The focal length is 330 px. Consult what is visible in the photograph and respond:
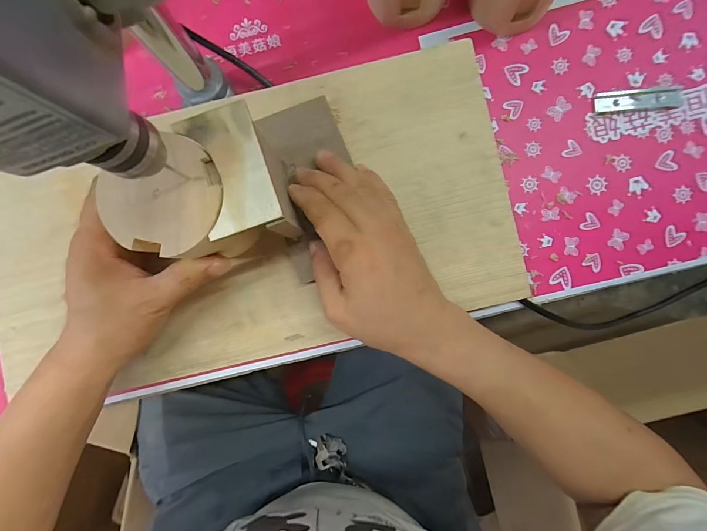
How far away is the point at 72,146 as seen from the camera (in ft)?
0.359

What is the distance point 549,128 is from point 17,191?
51.6cm

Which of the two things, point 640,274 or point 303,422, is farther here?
point 303,422

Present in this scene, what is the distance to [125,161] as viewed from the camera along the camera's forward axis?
0.140 meters

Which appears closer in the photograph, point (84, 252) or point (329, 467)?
point (84, 252)

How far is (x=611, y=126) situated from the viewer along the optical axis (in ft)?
1.039

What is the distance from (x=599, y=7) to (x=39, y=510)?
2.044 ft

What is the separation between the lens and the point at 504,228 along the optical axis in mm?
299

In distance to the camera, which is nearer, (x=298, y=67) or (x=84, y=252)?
(x=84, y=252)

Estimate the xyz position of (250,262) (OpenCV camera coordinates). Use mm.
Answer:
(-95, -2, 308)

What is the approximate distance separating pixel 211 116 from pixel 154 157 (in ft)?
0.233

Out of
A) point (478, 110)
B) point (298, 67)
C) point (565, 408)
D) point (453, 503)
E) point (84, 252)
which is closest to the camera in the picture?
point (84, 252)

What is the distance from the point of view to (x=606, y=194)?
31.9cm

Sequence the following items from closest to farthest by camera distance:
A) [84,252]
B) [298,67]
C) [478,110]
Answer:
[84,252]
[478,110]
[298,67]

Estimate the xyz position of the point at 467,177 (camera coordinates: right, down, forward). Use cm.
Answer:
(10.3, -8.0, 30.3)

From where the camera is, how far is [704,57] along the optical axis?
1.019ft

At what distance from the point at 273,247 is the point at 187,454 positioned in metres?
0.332

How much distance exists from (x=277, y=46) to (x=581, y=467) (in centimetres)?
46.8

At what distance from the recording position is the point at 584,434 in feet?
0.833

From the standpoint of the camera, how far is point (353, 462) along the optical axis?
0.442 m

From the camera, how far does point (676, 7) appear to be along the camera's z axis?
0.310m

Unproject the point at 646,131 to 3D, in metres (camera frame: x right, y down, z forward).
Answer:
(0.275, -0.126, 0.313)

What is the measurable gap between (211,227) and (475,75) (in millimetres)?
262
